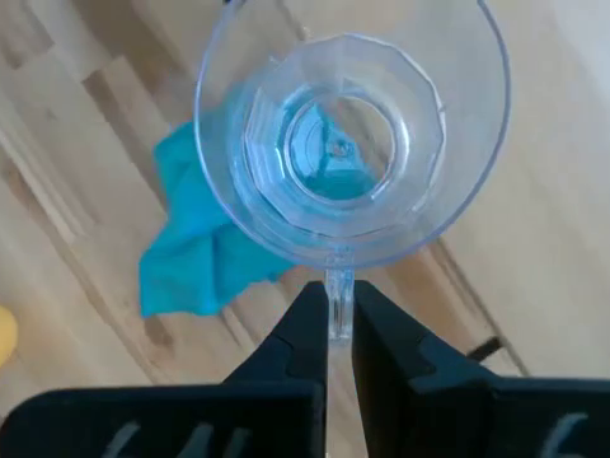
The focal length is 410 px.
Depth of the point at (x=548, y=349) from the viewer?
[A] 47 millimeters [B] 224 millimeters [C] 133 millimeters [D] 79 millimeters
B
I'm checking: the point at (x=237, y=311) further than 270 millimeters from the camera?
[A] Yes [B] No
A
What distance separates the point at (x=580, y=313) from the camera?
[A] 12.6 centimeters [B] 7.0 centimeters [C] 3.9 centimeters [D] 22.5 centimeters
D
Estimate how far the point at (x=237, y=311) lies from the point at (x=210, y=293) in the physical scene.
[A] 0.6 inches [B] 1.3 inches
B
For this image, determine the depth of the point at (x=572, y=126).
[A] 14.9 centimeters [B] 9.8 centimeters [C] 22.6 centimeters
C
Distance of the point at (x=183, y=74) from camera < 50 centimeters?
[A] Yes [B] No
A
